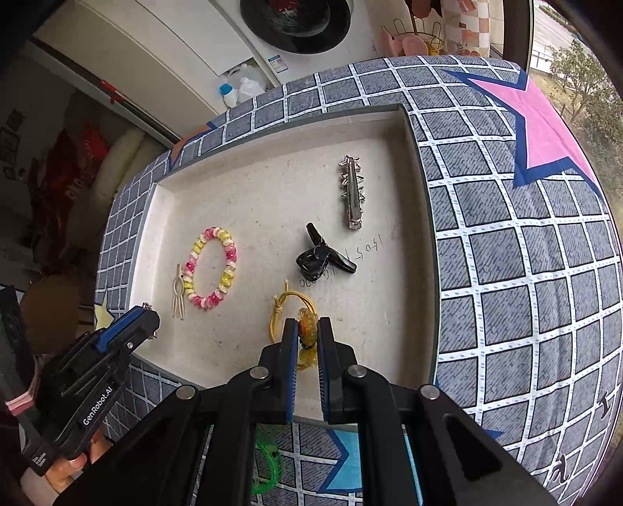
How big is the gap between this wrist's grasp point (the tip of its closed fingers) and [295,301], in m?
0.038

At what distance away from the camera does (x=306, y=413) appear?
0.386 feet

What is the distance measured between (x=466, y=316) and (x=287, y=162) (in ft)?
0.610

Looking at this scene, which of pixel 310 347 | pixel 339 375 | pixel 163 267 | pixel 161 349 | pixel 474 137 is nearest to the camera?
pixel 339 375

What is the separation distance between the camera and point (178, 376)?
0.159m

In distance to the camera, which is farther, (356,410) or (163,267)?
(163,267)

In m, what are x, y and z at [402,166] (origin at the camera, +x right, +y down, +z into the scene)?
(0.071, -0.072, 0.155)

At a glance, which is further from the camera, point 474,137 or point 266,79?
point 266,79

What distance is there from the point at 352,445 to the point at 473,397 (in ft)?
0.282

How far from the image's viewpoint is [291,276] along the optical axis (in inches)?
6.71

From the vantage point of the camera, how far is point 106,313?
306 millimetres

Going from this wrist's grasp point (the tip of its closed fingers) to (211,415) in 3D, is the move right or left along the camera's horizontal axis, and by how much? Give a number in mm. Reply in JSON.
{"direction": "left", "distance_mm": 30}

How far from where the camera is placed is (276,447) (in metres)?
0.146

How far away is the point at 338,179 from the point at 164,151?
4.505ft

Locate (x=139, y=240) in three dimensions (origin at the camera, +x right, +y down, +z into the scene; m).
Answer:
(-0.195, -0.030, 0.233)

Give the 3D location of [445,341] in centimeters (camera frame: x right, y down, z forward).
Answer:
(8.5, 4.6, 12.3)

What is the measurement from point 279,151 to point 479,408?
0.840 feet

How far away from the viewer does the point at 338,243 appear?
0.531ft

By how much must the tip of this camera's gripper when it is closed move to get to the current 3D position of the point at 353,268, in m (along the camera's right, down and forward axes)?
(0.030, -0.035, 0.021)

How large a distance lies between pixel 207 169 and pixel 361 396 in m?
0.249

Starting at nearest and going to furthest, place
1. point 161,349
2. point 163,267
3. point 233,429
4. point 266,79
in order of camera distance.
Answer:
point 233,429, point 161,349, point 163,267, point 266,79

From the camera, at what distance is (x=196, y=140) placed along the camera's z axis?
0.923 ft

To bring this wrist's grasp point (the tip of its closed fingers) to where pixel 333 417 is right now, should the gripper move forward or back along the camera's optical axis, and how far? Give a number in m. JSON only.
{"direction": "back", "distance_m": 0.068}

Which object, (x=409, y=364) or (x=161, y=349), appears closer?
(x=409, y=364)

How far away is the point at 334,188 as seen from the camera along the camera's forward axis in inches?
6.85

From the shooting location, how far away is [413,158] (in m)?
0.134

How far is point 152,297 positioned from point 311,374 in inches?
8.27
